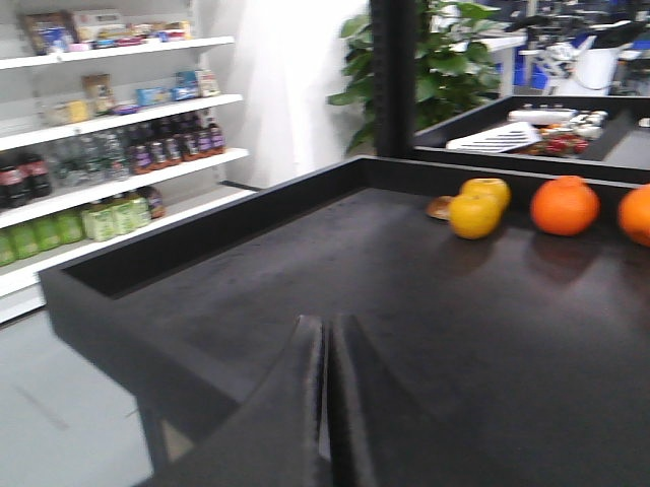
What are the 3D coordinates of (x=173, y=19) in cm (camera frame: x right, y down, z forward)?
(-82.4, -116.6, 281.2)

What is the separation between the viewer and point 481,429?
1.517ft

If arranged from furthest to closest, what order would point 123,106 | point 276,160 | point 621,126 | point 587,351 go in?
point 276,160 → point 123,106 → point 621,126 → point 587,351

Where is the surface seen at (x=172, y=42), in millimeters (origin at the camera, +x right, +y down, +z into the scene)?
(-727, -912, 2462)

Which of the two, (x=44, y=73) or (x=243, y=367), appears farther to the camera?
(x=44, y=73)

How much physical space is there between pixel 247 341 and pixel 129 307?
21.0cm

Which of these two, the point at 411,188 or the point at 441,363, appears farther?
the point at 411,188

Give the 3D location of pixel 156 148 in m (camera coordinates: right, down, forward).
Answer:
(-0.837, -0.410, 2.566)

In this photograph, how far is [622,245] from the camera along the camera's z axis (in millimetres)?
790

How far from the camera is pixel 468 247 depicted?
830 mm

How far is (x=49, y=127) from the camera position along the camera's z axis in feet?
7.75

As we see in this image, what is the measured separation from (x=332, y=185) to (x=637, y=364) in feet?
2.29

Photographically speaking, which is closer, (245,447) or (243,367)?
(245,447)

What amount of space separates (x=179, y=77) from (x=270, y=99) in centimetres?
54.4

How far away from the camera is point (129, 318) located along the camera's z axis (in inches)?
22.09

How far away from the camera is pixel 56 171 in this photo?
2.46m

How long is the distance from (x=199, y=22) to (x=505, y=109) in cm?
203.8

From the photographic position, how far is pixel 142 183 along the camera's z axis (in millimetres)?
2478

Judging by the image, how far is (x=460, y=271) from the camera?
75.4 cm

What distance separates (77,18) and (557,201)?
237.0 centimetres

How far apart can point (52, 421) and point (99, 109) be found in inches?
60.33

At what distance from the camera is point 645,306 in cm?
62.4

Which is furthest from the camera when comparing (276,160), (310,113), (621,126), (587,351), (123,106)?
(276,160)
